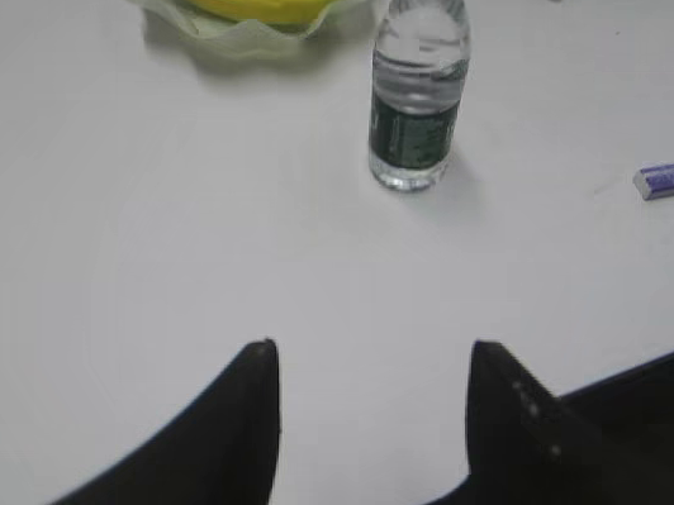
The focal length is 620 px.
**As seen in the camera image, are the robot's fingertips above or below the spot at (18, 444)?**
above

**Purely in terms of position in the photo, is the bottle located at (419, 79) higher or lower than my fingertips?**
higher

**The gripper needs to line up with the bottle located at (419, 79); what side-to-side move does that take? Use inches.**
1.2 in to the right

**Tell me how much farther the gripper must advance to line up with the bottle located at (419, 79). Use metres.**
0.269 m

